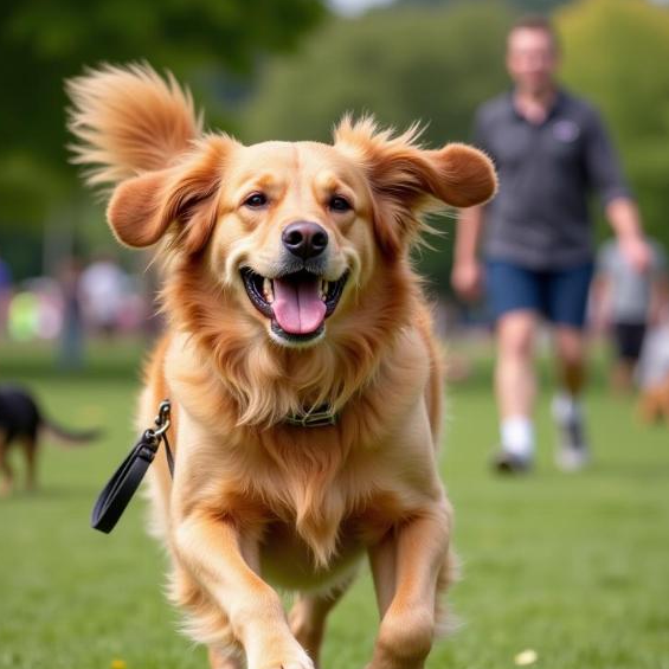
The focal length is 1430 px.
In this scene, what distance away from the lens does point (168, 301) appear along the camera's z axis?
408 cm

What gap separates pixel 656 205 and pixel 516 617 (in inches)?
2008

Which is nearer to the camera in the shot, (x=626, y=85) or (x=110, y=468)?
(x=110, y=468)

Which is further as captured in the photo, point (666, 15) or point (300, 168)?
point (666, 15)

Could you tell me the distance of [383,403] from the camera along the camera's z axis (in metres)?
3.82

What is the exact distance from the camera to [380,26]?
6749 centimetres

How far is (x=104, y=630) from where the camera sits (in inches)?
217

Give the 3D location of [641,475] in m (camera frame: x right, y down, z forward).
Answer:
(2.40, 1.10, 11.18)

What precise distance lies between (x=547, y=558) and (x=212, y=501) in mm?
3981

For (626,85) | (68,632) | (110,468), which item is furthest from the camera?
(626,85)

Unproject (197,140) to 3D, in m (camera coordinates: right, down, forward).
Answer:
(-0.43, -0.61, 4.48)

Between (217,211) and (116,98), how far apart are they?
769mm

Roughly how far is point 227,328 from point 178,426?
1.07 feet

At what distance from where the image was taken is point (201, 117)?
4.76m

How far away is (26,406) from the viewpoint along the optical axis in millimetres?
10577

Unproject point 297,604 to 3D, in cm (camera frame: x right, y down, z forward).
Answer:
(-11, 84, 444)

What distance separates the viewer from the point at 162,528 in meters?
4.51

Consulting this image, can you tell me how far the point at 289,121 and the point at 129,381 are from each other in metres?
44.8

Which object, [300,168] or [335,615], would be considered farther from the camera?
[335,615]

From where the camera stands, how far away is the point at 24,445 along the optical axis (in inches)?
415

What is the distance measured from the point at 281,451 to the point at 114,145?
1.38 meters

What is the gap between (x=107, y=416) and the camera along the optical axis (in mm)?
16058

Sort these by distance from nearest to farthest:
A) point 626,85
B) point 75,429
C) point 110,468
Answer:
point 110,468 → point 75,429 → point 626,85
